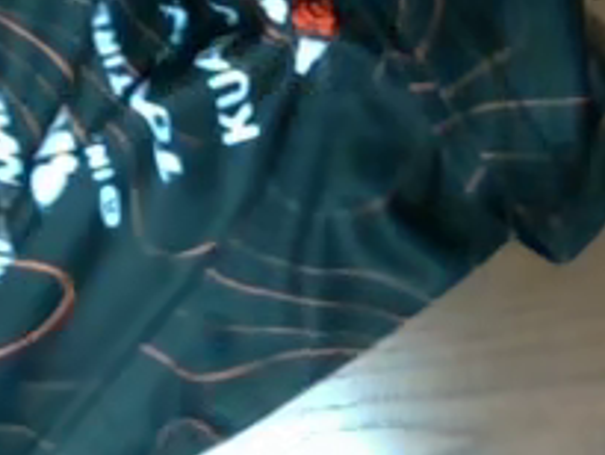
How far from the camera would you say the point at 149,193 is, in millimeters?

326 millimeters.

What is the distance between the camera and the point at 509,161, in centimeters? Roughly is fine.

32 centimeters.

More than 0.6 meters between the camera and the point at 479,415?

No.

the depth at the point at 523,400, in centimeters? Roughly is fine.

35 centimeters.

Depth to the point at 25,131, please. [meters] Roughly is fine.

0.32 meters.

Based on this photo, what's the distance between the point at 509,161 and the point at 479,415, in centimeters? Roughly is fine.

9 centimeters.

